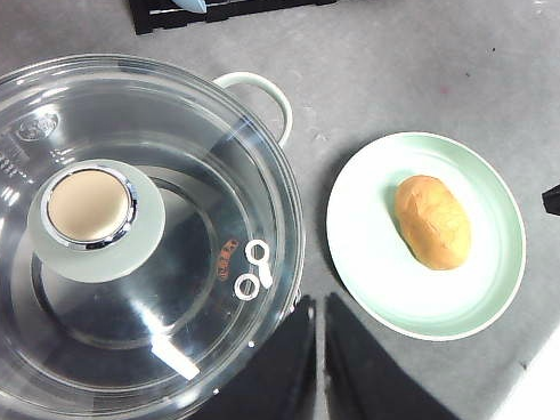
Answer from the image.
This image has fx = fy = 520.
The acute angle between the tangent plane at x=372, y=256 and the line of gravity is 90°.
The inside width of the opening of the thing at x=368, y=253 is 0.196 meters.
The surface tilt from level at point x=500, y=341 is 0°.
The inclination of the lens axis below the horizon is 72°.
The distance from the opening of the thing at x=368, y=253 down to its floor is 0.017 meters.
